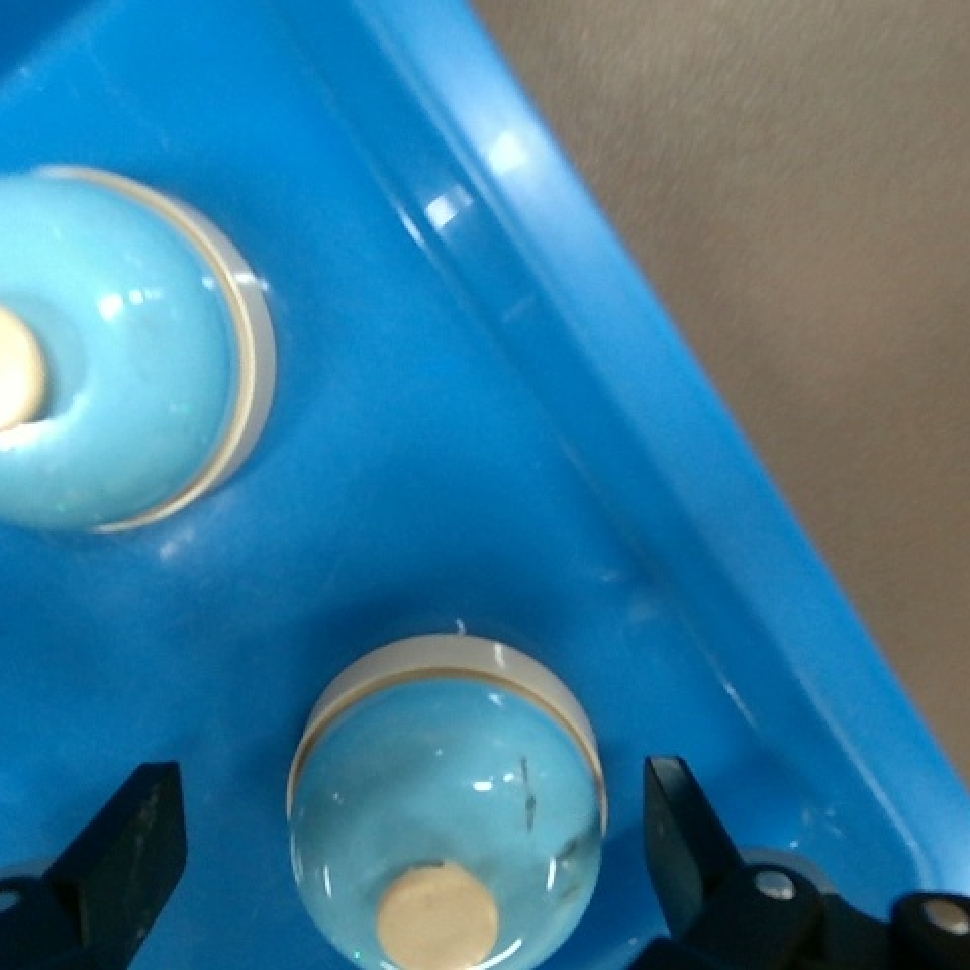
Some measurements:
> Give the lateral move that would center the gripper on the light blue bell at 447,799. Report lengths in centimeters.
Right 0.8 centimeters
